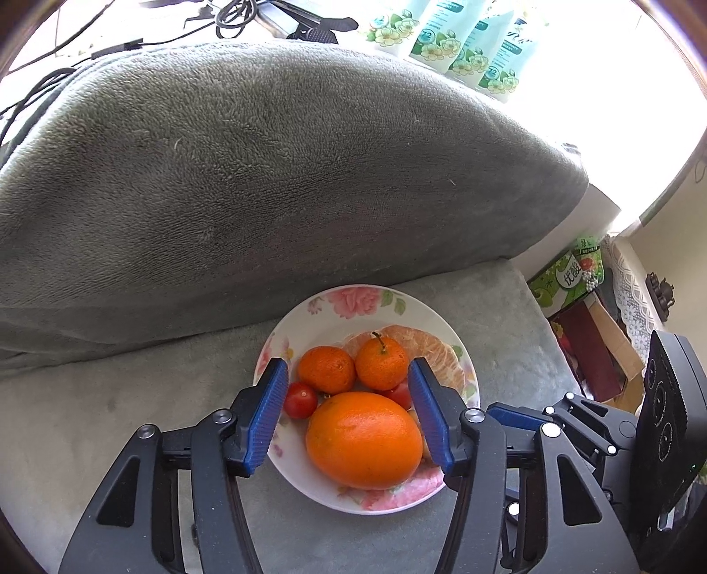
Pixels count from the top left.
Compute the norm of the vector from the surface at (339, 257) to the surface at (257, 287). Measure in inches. 2.4 inches
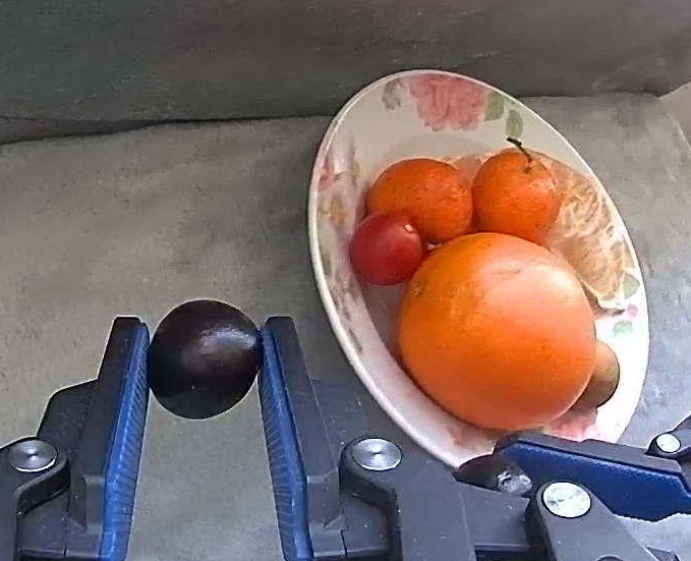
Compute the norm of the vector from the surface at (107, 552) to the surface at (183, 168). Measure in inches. 6.9 inches
